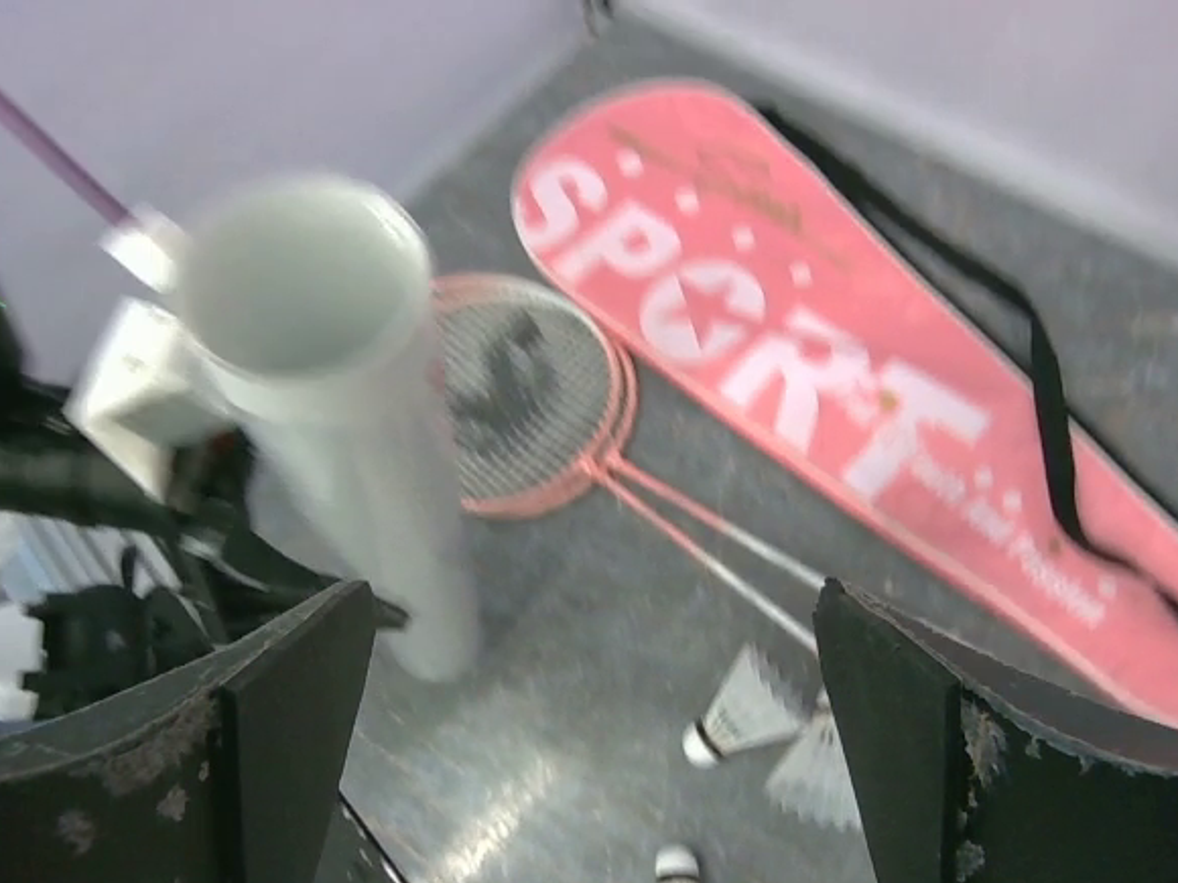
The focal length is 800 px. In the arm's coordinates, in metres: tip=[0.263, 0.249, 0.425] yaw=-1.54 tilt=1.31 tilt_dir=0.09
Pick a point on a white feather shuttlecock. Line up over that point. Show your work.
White feather shuttlecock: pixel (807, 782)
Where the gripper would land: (744, 786)
Error right in the picture ≈ 0.039 m
Error up in the picture ≈ 0.000 m
Picture right, in the arm's axes = (cos(yaw), sin(yaw)) = (cos(-1.54), sin(-1.54)) = (0.031, -1.000)
Picture up, in the arm's axes = (-sin(yaw), cos(yaw)) = (1.000, 0.031)
Move = error right × picture right + error up × picture up = 0.039 × (0.031, -1.000) + 0.000 × (1.000, 0.031) = (0.001, -0.039) m
Target = tip + move = (0.263, 0.249) + (0.001, -0.039) = (0.264, 0.210) m
Distance to move = √(0.001² + (-0.039)²) = 0.039 m
Lined up to begin with (within 0.02 m)? 0.039 ≥ 0.02, so no
